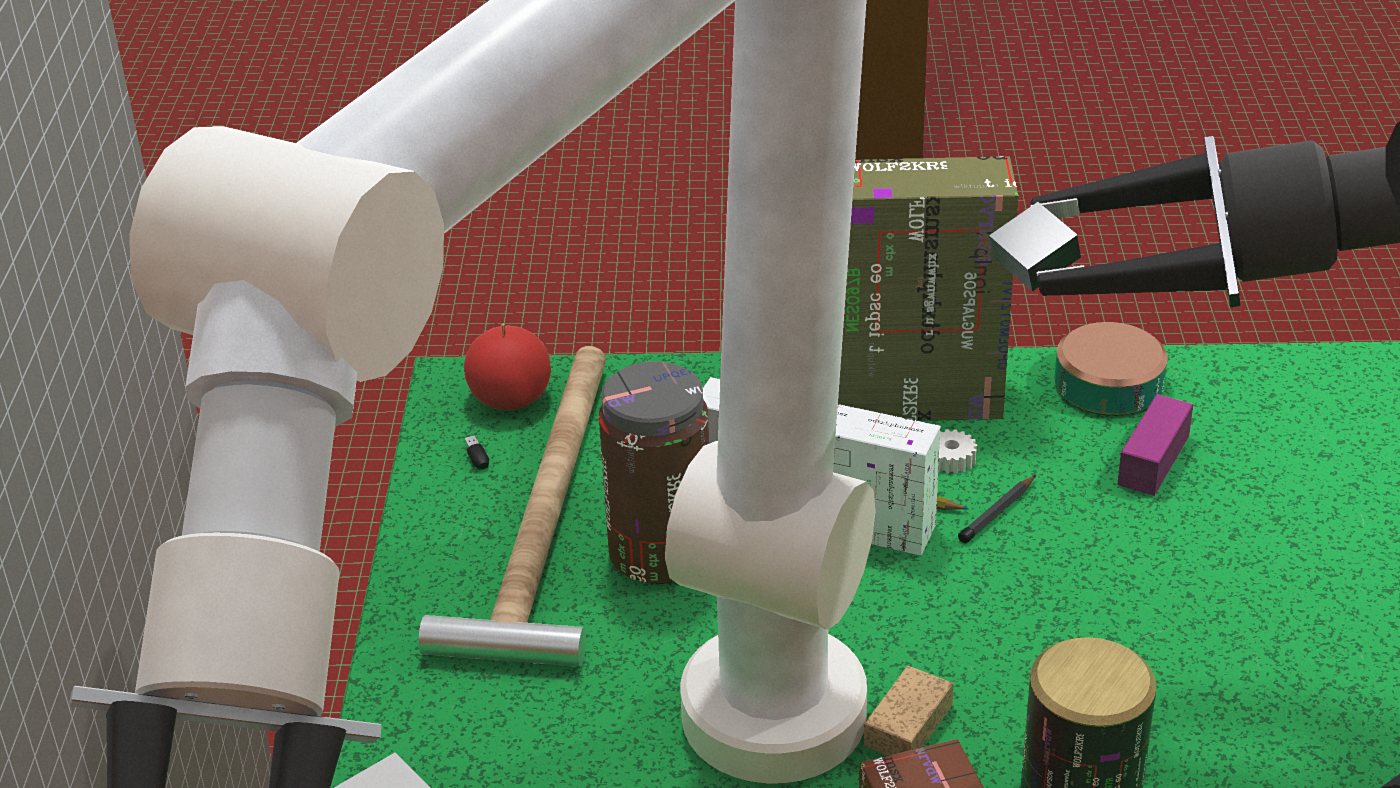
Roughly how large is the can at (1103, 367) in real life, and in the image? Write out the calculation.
Physical span ≈ 8.3 cm
Edges: (1056, 362), (1165, 375)
Span in pixels = √((1165 − 1056)² + (375 − 362)²) = 110 px
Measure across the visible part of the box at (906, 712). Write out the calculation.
Physical span ≈ 3.8 cm
Edges: (884, 697), (932, 731)
Span in pixels = √((932 − 884)² + (731 − 697)²) = 59 px
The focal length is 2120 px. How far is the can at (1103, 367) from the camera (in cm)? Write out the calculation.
Distance = focal length × physical span ÷ span in pixels = 2120 × 8.3 ÷ 110 = 160.0 cm
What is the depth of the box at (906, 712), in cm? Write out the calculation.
Distance = focal length × physical span ÷ span in pixels = 2120 × 3.8 ÷ 59 = 136.5 cm
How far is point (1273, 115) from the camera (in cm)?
347.1
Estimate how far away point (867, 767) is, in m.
1.314
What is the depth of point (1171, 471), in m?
1.584
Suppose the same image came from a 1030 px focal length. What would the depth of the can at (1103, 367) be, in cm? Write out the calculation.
Distance = focal length × physical span ÷ span in pixels = 1030 × 8.3 ÷ 110 = 77.7 cm
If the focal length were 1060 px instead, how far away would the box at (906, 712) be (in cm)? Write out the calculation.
Distance = focal length × physical span ÷ span in pixels = 1060 × 3.8 ÷ 59 = 68.3 cm
